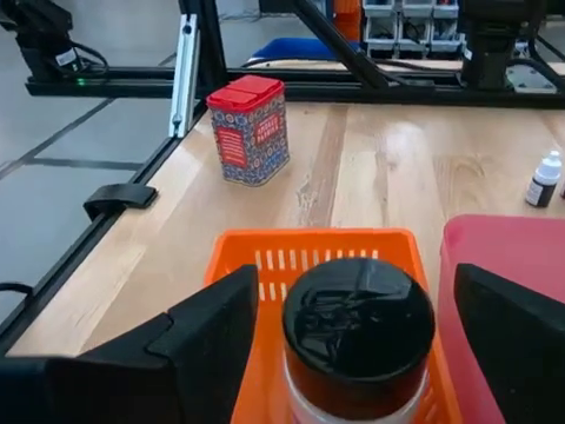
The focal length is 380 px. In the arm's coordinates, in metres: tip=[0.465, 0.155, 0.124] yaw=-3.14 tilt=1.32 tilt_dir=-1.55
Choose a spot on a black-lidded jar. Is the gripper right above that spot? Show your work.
Black-lidded jar: at (359, 326)
Spot straight below the gripper: (356, 280)
Offset right in the picture ≈ -0.001 m
Offset up in the picture ≈ -0.015 m
Picture right, in the arm's axes = (cos(yaw), sin(yaw)) = (cos(-3.14), sin(-3.14)) = (-1.000, -0.002)
Picture up, in the arm's axes = (-sin(yaw), cos(yaw)) = (0.002, -1.000)
Move = offset right · picture right + offset up · picture up = -0.001 · (-1.000, -0.002) + (-0.015) · (0.002, -1.000) = (0.001, 0.015) m
Target = tip + move = (0.465, 0.155) + (0.001, 0.015) = (0.466, 0.170) m
Length of the move = √(0.001² + 0.015²) = 0.015 m
Lined up (within 0.02 m)? 0.015 < 0.02, so yes
